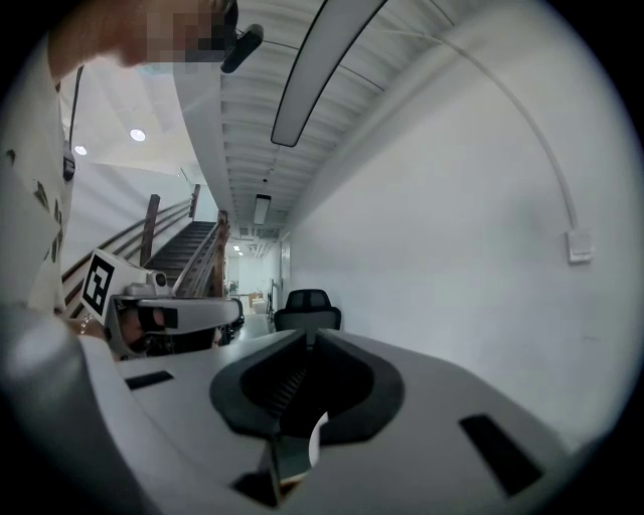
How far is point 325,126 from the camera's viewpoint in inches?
47.15
